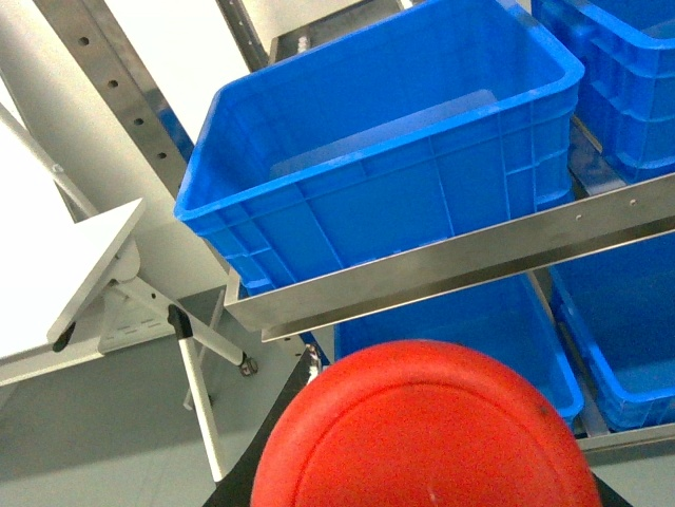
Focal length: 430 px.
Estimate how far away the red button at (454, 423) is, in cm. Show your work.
True span ≈ 5.4 cm
Endpoints: (276, 423), (564, 423)
Span in the image = 564 - 276 = 288 px
Depth = focal length · true span / span in the image = 430 · 5.4 / 288 = 8.1 cm
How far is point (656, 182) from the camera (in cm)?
44.3
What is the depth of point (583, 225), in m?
0.48
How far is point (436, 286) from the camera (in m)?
0.54
